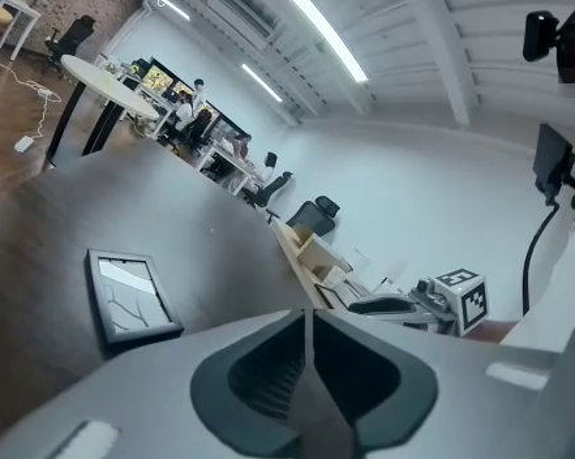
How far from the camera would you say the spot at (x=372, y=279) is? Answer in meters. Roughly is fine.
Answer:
1.6 metres
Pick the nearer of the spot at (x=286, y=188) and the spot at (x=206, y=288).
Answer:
the spot at (x=206, y=288)
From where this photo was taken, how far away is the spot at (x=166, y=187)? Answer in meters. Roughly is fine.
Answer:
0.6 metres
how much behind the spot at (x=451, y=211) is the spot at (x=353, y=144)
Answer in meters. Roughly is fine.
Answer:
1.3 metres
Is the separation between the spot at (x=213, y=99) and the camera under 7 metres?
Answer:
yes
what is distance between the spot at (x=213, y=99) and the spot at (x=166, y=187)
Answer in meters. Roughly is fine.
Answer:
5.0 metres
